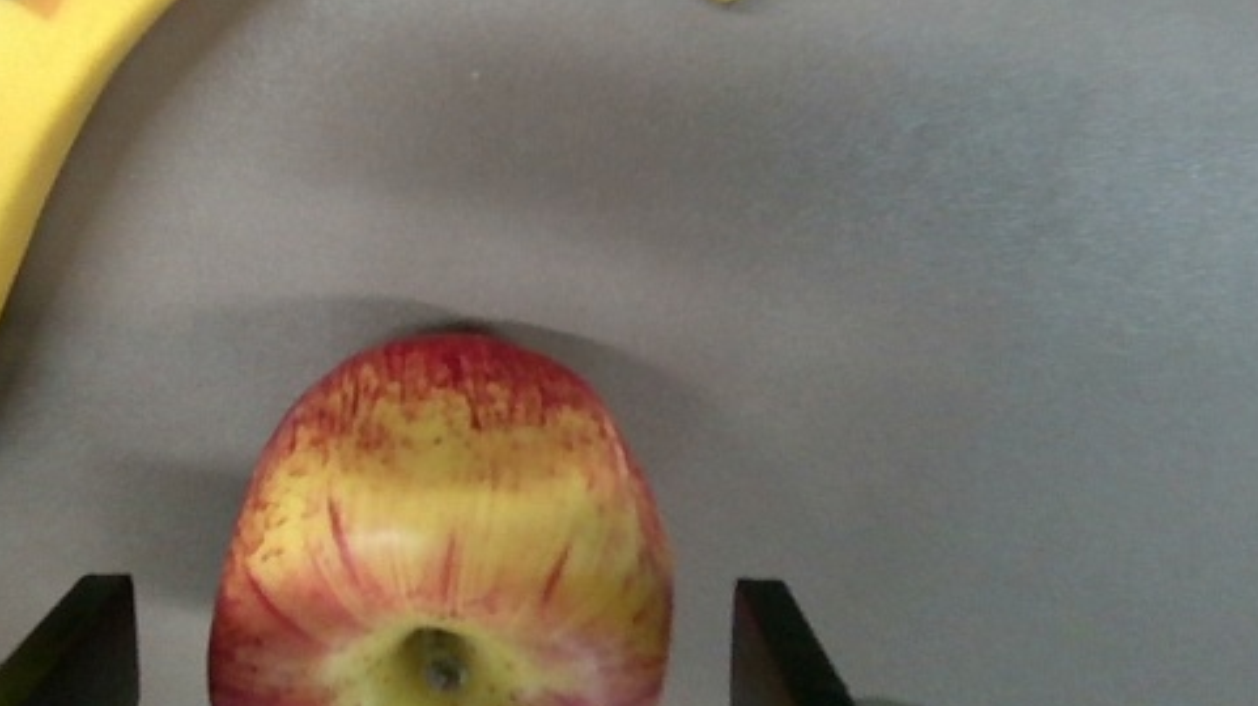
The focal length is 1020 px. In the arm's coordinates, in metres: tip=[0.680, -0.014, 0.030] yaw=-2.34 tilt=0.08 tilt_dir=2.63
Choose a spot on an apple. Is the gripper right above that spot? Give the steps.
Apple: at (440, 631)
Spot straight below the gripper: (433, 634)
Offset right in the image ≈ 0.002 m
Offset up in the image ≈ 0.015 m
Image right, in the arm's axes = (cos(yaw), sin(yaw)) = (cos(-2.34), sin(-2.34)) = (-0.696, -0.718)
Image up, in the arm's axes = (-sin(yaw), cos(yaw)) = (0.718, -0.696)
Move = offset right · image right + offset up · image up = 0.002 · (-0.696, -0.718) + 0.015 · (0.718, -0.696) = (0.009, -0.012) m
Target = tip + move = (0.680, -0.014) + (0.009, -0.012) = (0.689, -0.026) m
Distance to move = √(0.009² + (-0.012)²) = 0.015 m
Lined up (within 0.02 m)? 0.015 < 0.02, so yes
